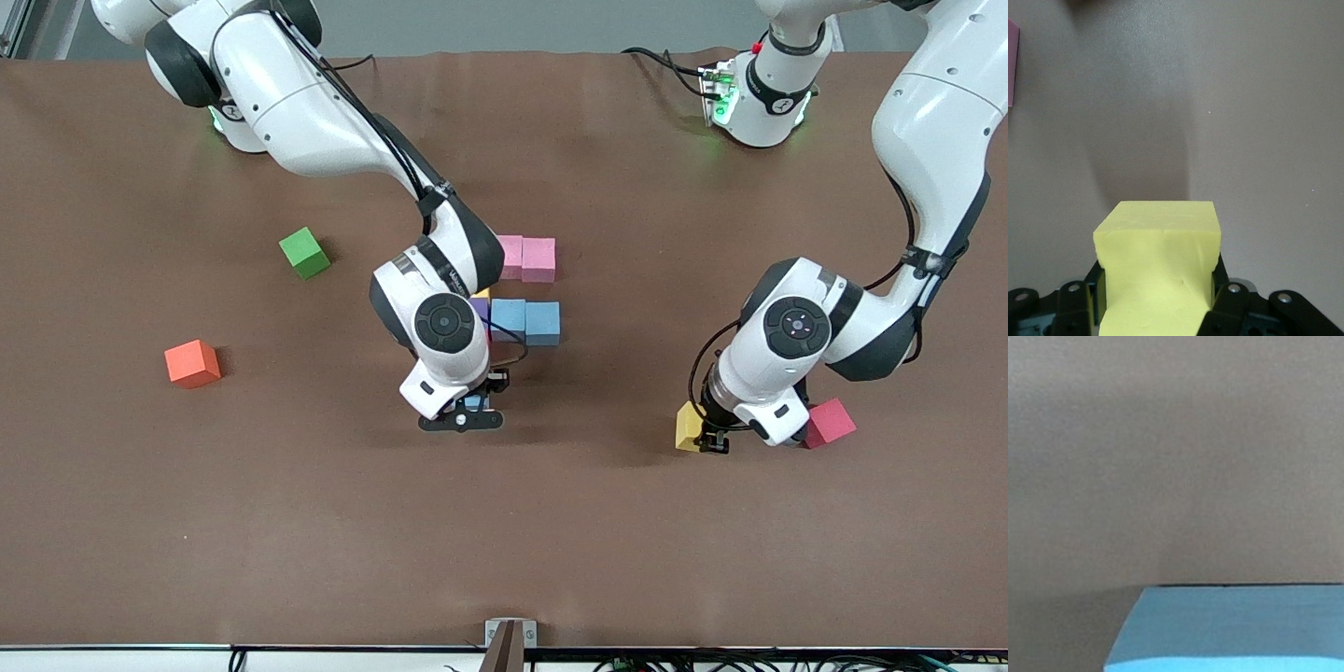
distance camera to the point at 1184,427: 0.193 m
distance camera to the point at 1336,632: 0.153 m
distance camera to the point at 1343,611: 0.170 m
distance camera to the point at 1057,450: 0.200 m
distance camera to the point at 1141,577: 0.203 m
